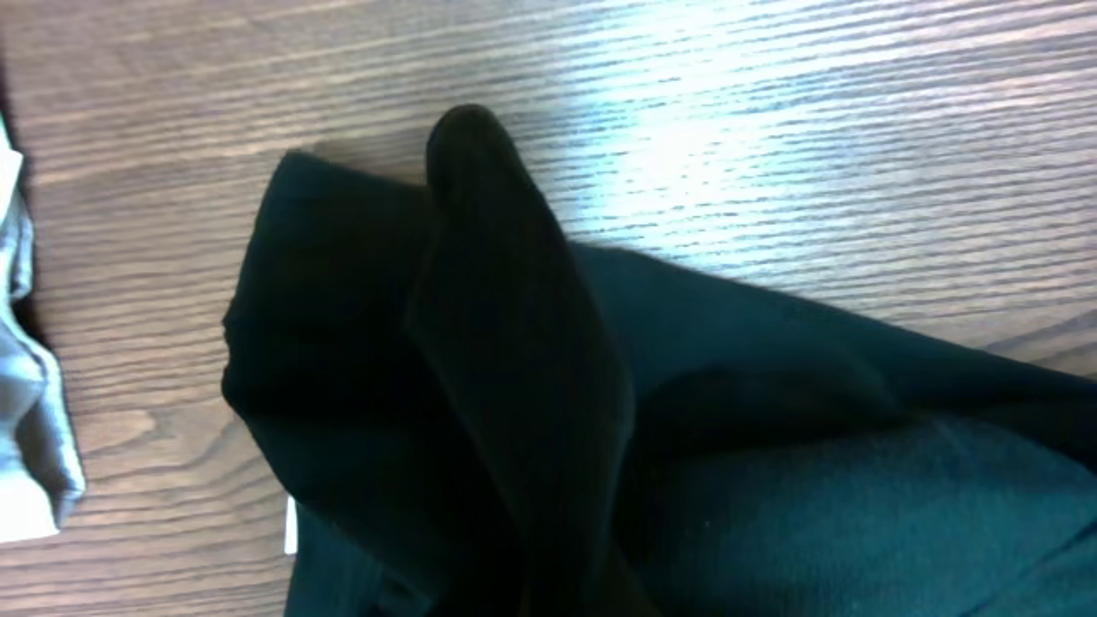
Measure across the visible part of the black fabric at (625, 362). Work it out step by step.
Real span ~ 29.4 cm
Opposite edges: (230, 361), (1020, 364)
Span in the image = sqrt((1020 - 230)**2 + (364 - 361)**2) = 790 px
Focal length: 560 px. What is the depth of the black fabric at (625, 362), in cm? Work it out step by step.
Distance = focal length * real span / span in the image = 560 * 29.4 / 790 = 20.8 cm
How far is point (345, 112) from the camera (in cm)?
19.0
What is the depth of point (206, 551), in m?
0.229
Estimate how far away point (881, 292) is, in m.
0.201
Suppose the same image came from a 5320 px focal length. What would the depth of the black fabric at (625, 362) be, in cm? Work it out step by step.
Distance = focal length * real span / span in the image = 5320 * 29.4 / 790 = 198.0 cm
